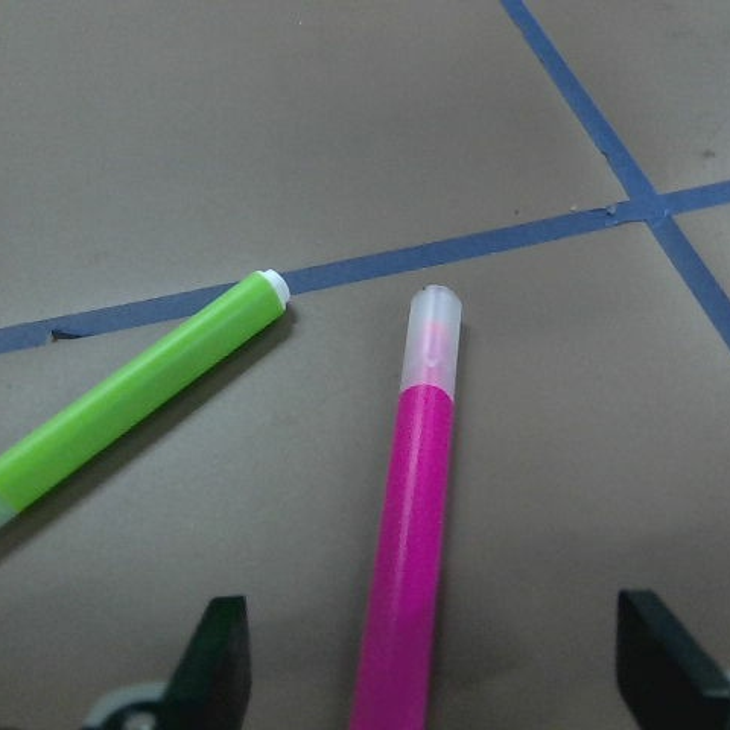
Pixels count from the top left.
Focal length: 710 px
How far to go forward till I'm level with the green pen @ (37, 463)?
The axial distance from the jaws to the green pen @ (37, 463) is 2.6 centimeters.
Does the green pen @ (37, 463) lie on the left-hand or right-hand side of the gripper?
To bring the tool in line with the green pen @ (37, 463), nudge it left.
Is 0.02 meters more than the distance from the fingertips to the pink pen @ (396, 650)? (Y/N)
Y
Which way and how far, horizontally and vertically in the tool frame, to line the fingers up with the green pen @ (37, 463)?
The alignment correction needed for the green pen @ (37, 463) in gripper coordinates is 10.0 centimeters to the left and 2.9 centimeters up.
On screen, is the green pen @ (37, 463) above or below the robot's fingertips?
In the photo, the green pen @ (37, 463) is above the robot's fingertips.
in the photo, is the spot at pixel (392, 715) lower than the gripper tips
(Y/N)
Y.
